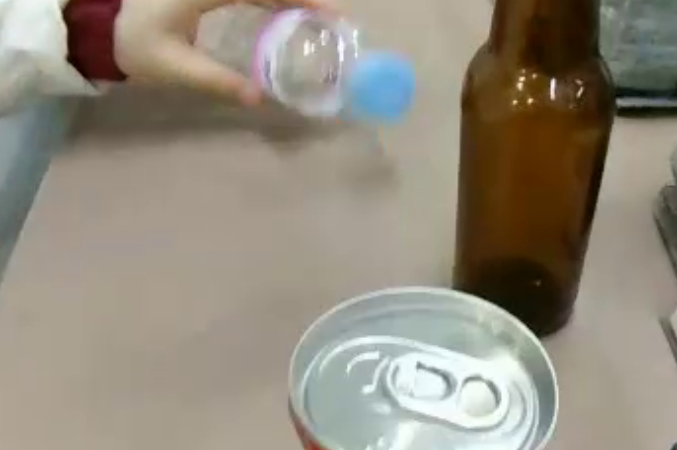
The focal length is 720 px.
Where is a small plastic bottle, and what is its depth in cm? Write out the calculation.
Position in the image: (306, 60)
Edge pixels: (285, 106), (339, 18)
Size in the image = √((339 - 285)² + (106 - 18)²) = 103 px
Real size ≈ 5.5 cm
Distance from the camera = focal length · real size / size in the image = 720 · 5.5 / 103 = 38.4 cm
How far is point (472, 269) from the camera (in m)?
0.281
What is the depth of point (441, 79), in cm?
44.5
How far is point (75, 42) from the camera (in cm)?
36.9
